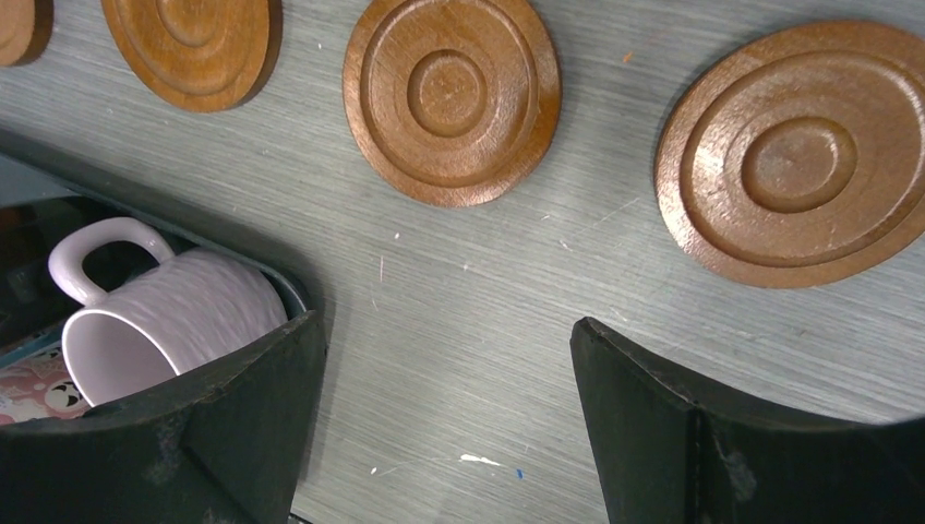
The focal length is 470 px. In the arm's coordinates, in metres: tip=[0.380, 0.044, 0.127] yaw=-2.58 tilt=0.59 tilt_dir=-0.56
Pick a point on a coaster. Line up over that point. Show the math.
Coaster: pixel (791, 185)
Spot straight below the gripper: (510, 231)
Offset right in the image ≈ 0.122 m
Offset up in the image ≈ 0.033 m
Image right, in the arm's axes = (cos(yaw), sin(yaw)) = (cos(-2.58), sin(-2.58)) = (-0.846, -0.533)
Image up, in the arm's axes = (-sin(yaw), cos(yaw)) = (0.533, -0.846)
Move = offset right × image right + offset up × image up = 0.122 × (-0.846, -0.533) + 0.033 × (0.533, -0.846) = (-0.086, -0.093) m
New position = tip + move = (0.380, 0.044) + (-0.086, -0.093) = (0.294, -0.049) m
Distance to move = √((-0.086)² + (-0.093)²) = 0.127 m
Already lined up (within 0.02 m)? 0.127 ≥ 0.02, so no
